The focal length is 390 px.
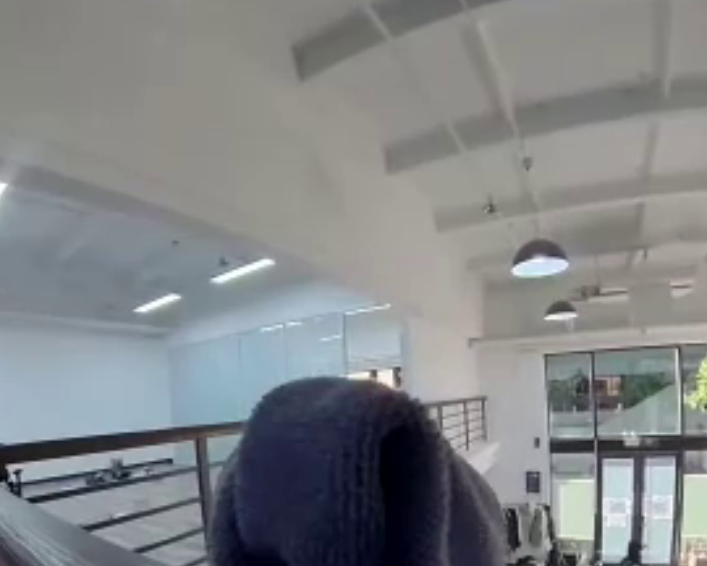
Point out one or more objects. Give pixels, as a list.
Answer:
- cloth [357, 538]
- handrail [45, 548]

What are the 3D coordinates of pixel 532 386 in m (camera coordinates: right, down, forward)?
(3.115, 1.669, 6.318)

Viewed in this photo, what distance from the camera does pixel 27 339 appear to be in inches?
219.15

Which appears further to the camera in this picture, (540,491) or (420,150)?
(540,491)

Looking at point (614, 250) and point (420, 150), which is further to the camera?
point (614, 250)

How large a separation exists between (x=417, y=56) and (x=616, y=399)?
19.343 feet

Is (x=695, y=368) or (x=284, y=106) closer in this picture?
(x=284, y=106)

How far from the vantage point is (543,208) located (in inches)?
175.69

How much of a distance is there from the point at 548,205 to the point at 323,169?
269.3cm

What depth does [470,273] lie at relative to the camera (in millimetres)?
6410

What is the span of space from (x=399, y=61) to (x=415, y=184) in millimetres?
1681

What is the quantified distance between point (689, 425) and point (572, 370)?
7.351ft

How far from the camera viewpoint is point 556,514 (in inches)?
219.22

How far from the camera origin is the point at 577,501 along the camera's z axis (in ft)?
17.975

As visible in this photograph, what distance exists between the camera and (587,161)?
12.655 ft

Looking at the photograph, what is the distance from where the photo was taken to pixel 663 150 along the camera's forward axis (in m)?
3.449

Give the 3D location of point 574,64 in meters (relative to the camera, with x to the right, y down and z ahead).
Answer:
(1.646, -1.825, 2.884)

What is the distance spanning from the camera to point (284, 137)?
2921 mm
